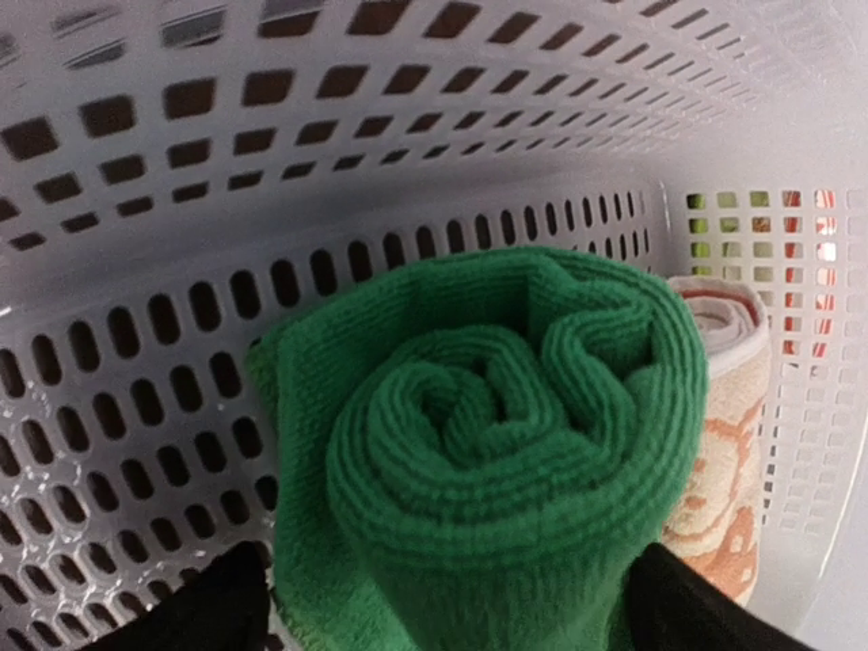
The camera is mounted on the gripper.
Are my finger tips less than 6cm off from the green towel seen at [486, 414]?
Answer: yes
